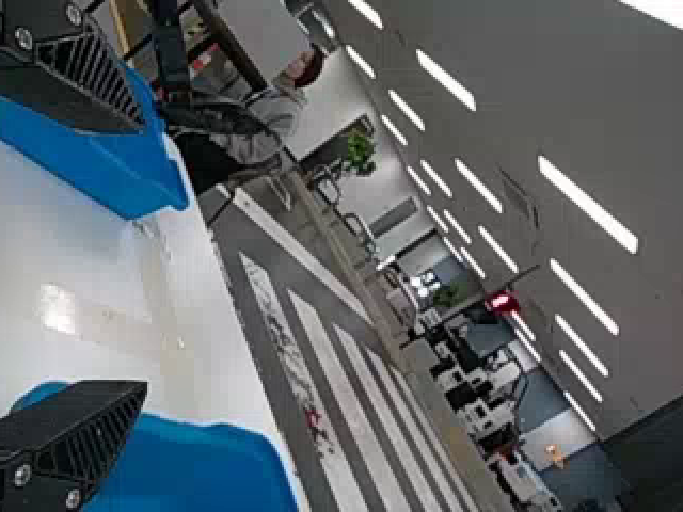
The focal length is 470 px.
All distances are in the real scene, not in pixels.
Euclidean distance the spot at (284,22) to the spot at (408,210) = 6.9 metres
the spot at (570,261) camera range = 5.8 metres
the spot at (368,291) distance from viewpoint = 7.6 metres
3D distance between the spot at (368,291) and the spot at (504,163) = 3.0 metres
camera range to the spot at (208,453) = 0.3 metres
nearest pick (the spot at (504,163), the spot at (632,246)) = the spot at (632,246)
